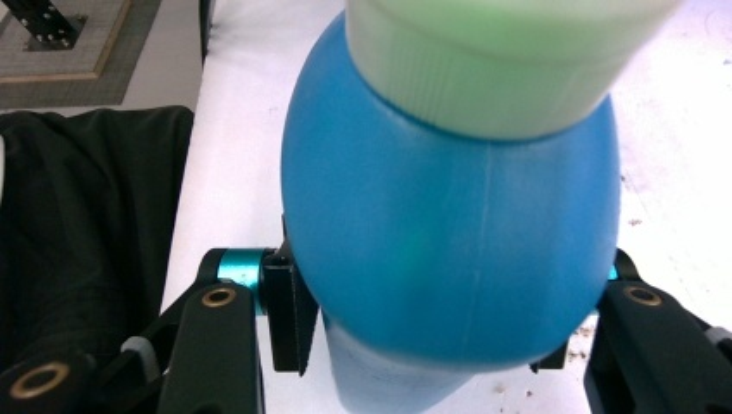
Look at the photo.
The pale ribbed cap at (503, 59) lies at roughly 4.3cm from the camera.
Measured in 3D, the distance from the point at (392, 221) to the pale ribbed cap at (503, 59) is 2.6cm.
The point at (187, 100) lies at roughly 119.3cm from the camera.
